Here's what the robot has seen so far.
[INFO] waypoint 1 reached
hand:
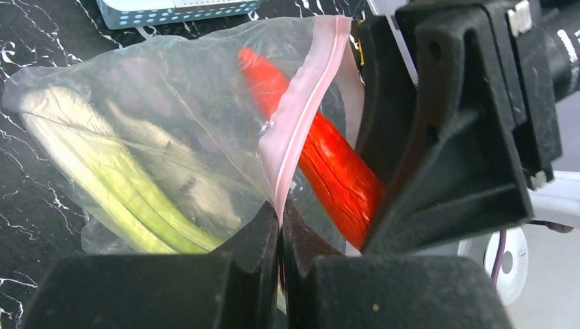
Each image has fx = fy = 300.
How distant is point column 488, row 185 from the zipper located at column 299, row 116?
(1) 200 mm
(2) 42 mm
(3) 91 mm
3
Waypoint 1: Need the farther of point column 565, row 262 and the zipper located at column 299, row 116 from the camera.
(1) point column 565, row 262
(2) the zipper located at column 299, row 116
1
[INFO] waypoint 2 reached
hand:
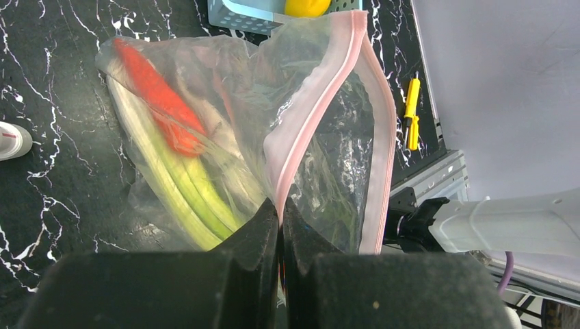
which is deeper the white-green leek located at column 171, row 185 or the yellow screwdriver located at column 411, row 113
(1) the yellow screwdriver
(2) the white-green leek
1
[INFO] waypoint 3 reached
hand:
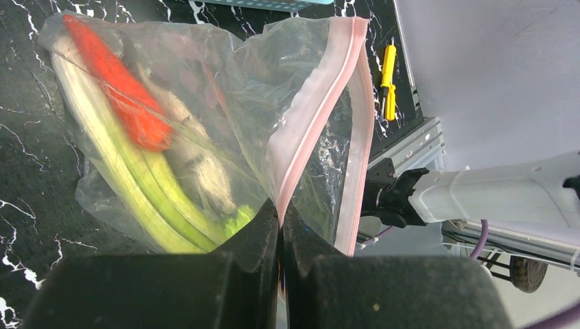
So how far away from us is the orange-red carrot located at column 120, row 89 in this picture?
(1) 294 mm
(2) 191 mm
1
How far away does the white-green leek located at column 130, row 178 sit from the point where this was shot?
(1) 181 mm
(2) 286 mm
2
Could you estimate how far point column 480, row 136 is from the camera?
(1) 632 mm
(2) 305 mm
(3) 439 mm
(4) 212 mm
1
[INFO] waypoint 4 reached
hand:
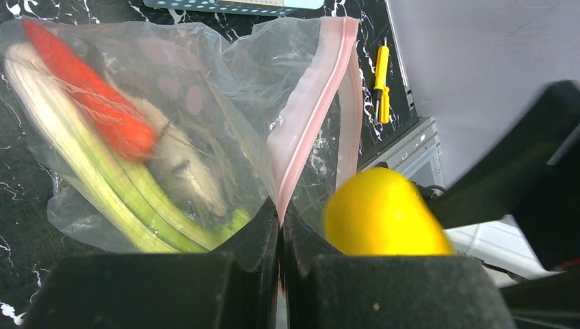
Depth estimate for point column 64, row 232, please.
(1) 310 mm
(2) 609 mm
1
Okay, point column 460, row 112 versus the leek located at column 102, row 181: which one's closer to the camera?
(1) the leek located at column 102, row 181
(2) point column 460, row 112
1
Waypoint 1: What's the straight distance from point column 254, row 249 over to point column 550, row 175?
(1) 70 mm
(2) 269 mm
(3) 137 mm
3
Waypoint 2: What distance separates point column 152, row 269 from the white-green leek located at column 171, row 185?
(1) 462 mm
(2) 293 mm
2
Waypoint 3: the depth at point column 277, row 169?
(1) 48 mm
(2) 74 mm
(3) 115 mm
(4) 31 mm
3
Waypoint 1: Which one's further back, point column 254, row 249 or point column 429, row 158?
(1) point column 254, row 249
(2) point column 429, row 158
2
